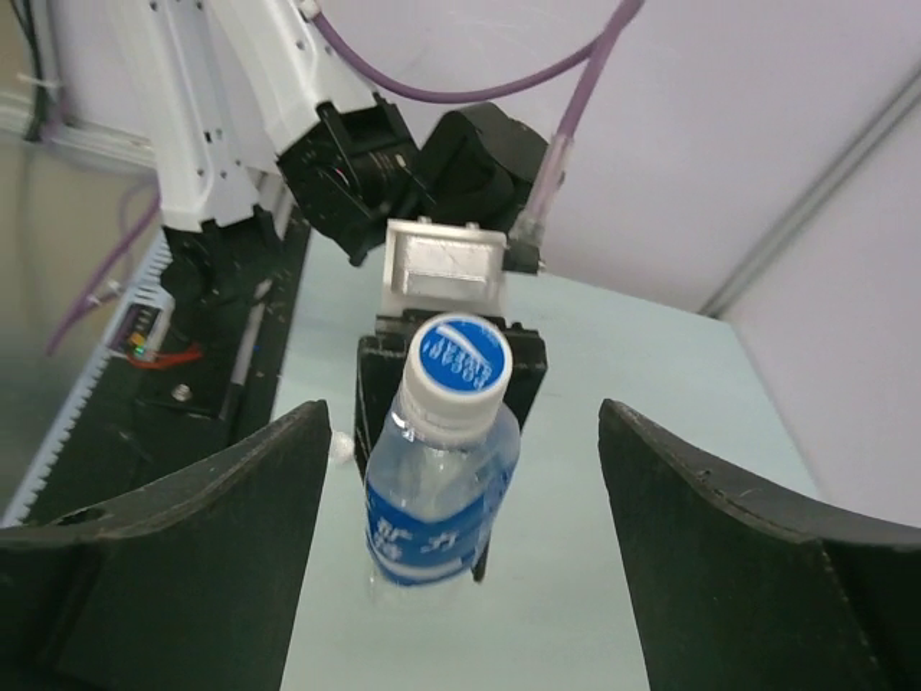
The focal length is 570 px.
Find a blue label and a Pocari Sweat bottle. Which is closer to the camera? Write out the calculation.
Blue label: at (462, 353), depth ≈ 15.5 cm
Pocari Sweat bottle: at (442, 459), depth ≈ 17.7 cm
Compare the depths: 15.5 < 17.7
Answer: blue label
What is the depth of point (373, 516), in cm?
20.7
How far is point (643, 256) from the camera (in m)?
0.92
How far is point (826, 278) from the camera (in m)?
0.80
